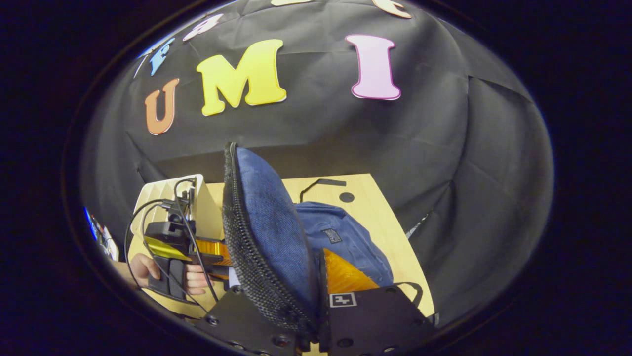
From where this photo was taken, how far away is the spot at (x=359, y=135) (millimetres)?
Looks like 569 mm.
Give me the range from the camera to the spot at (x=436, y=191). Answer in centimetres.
69.1 cm or so.
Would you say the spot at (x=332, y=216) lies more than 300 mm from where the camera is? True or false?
true
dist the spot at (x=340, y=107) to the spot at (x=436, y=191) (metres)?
That's roughly 0.680 m.
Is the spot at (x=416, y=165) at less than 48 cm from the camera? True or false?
false
